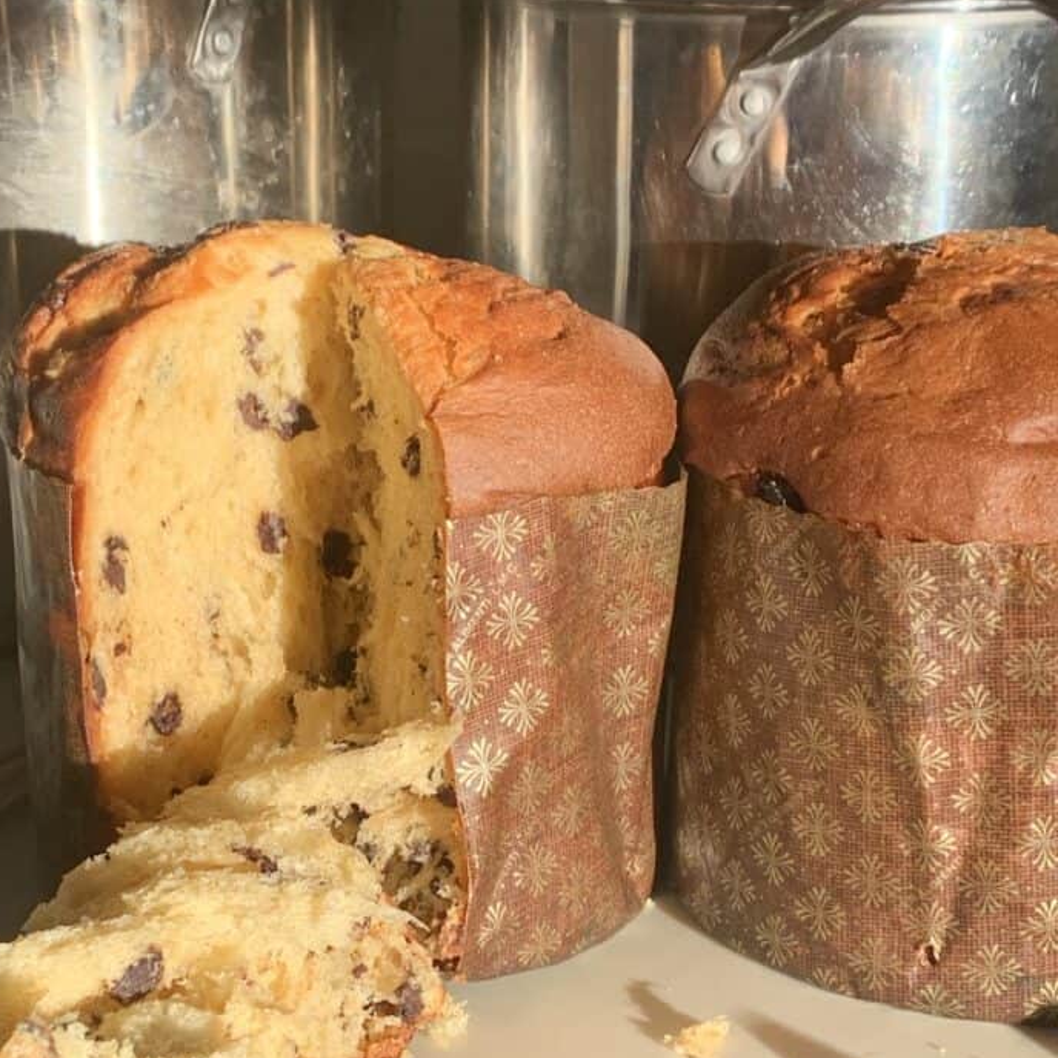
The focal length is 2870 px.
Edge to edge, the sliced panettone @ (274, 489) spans 154 millimeters.
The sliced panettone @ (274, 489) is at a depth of 687 millimeters.
